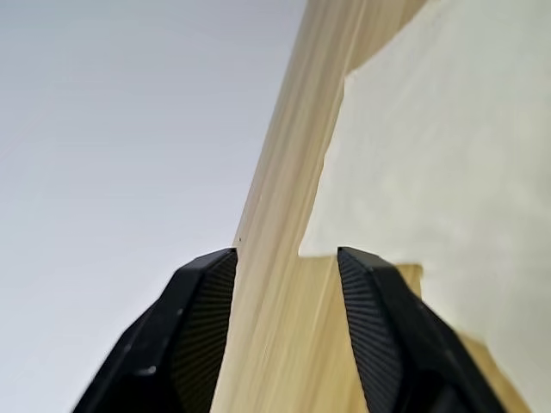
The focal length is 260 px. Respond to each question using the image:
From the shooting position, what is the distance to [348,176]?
321 mm

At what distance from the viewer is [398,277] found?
68 mm

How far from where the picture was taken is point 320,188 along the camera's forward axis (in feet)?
1.22

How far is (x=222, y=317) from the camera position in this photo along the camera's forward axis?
0.265 ft

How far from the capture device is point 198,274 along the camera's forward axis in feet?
0.23

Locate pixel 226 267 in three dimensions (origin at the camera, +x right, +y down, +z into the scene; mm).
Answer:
(-17, 14, 85)

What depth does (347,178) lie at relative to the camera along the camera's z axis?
0.32 metres

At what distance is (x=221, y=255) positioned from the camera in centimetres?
8.6

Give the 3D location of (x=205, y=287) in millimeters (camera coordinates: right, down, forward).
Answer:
(-19, 17, 68)

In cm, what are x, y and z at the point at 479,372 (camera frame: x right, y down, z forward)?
(4.0, 3.0, 5.2)

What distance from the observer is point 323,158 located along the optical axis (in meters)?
0.39

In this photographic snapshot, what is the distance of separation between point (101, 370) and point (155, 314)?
14mm

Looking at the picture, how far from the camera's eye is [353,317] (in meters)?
0.08
